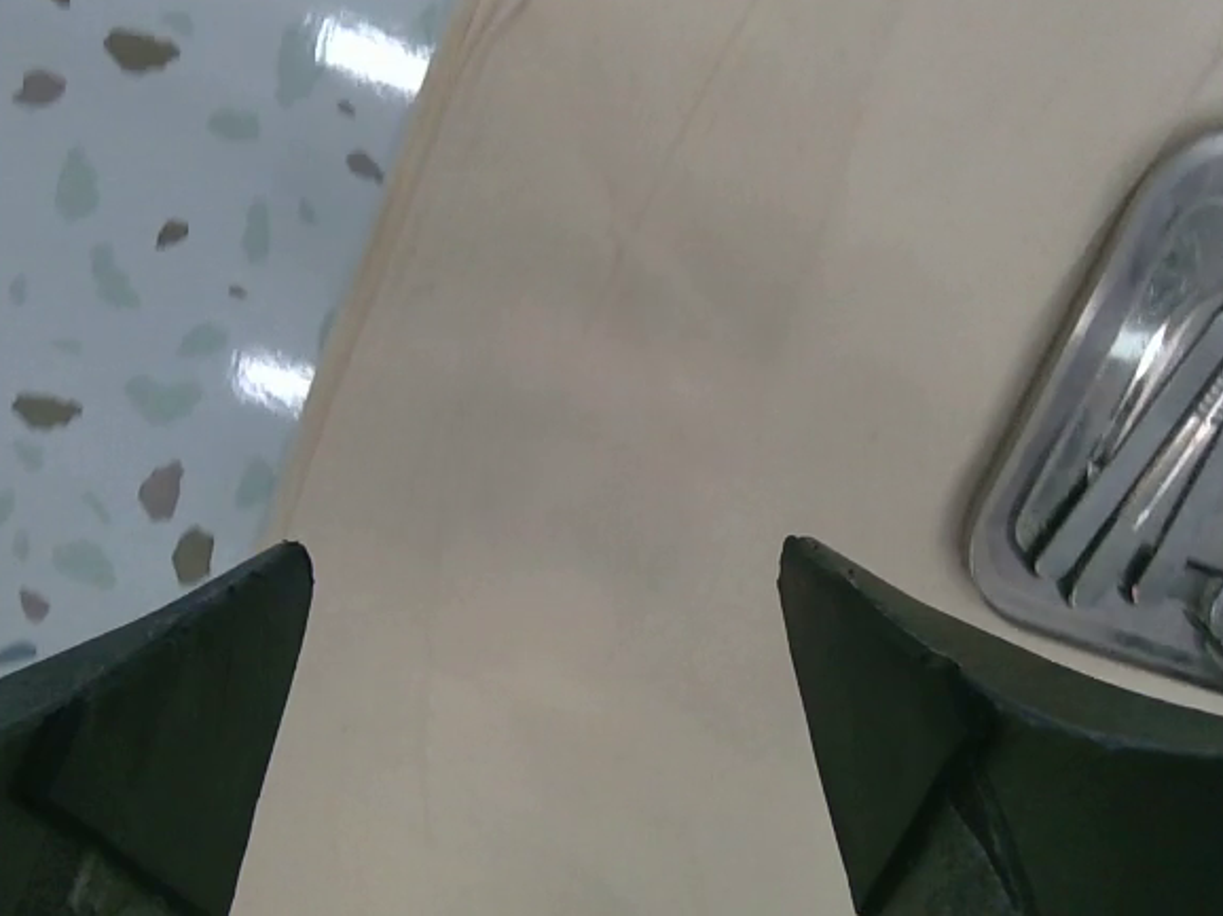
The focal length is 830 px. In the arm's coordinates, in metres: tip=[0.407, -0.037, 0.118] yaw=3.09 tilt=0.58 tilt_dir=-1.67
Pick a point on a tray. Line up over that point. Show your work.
Tray: at (1086, 536)
Where the gripper would land: (549, 408)
Gap right in the image ≈ 0.172 m
Gap up in the image ≈ -0.042 m
Image right, in the arm's axes = (cos(yaw), sin(yaw)) = (cos(3.09), sin(3.09)) = (-0.999, 0.052)
Image up, in the arm's axes = (-sin(yaw), cos(yaw)) = (-0.052, -0.999)
Move = gap right · image right + gap up · image up = 0.172 · (-0.999, 0.052) + (-0.042) · (-0.052, -0.999) = (-0.170, 0.051) m
Goal = tip + move = (0.407, -0.037) + (-0.170, 0.051) = (0.237, 0.014) m
Length of the move = √((-0.170)² + 0.051²) = 0.177 m
Already lined up (within 0.02 m)? 0.177 ≥ 0.02, so no
